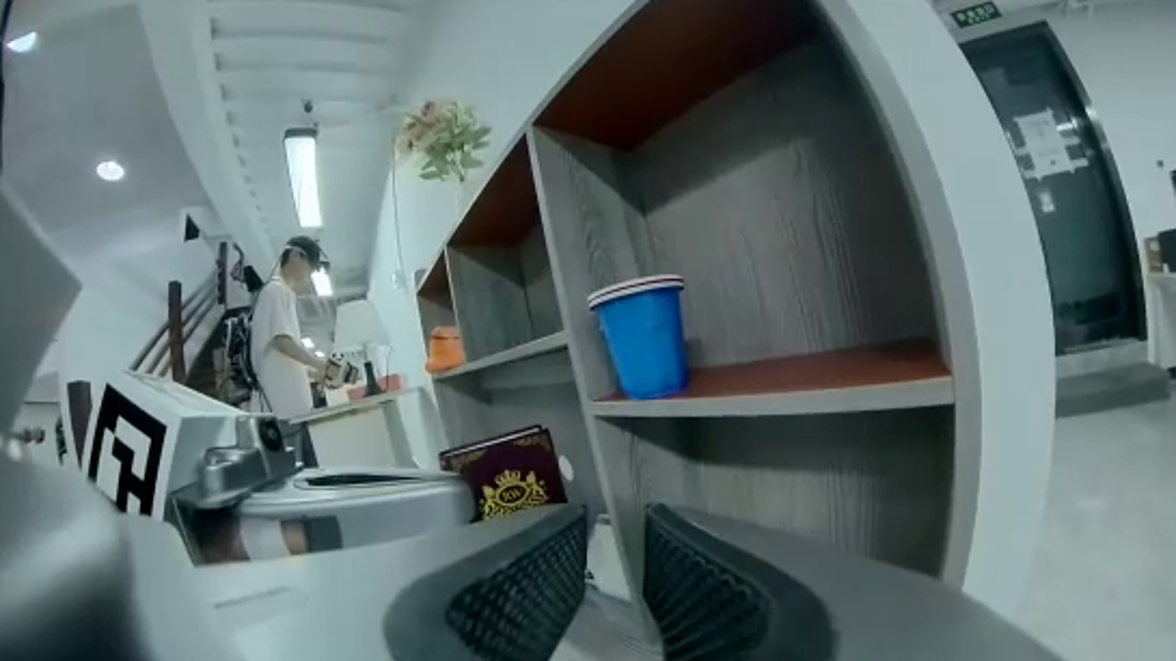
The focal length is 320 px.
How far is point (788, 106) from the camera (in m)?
0.225
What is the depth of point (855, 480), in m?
0.245
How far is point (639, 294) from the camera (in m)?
0.221
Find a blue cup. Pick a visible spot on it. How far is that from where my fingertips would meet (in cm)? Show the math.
Where the fingertips would meet: at (600, 507), depth ≈ 10.7 cm
Blue cup: at (644, 333), depth ≈ 22.7 cm
Forward = object depth - fingertip depth = 22.7 - 10.7 = 12.0 cm
Right of the fingertips ≈ 2.4 cm
Down from the fingertips ≈ -6.8 cm
Total distance = √(forward² + right² + down²) = √(12.0² + 2.4² + (-6.8)²) = 14.0 cm
